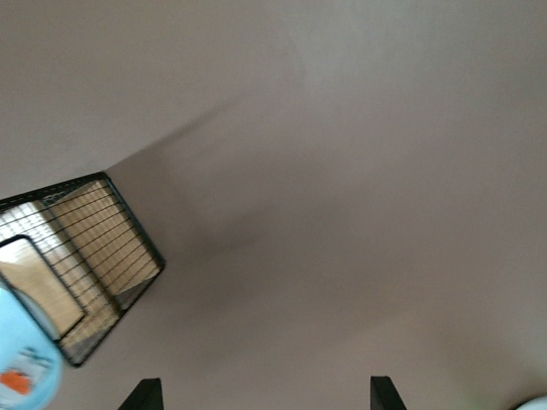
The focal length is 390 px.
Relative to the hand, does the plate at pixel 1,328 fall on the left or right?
left
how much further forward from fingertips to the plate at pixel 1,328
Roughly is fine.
25 centimeters
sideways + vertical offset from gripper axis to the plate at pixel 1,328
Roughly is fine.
left 30 centimeters, down 6 centimeters
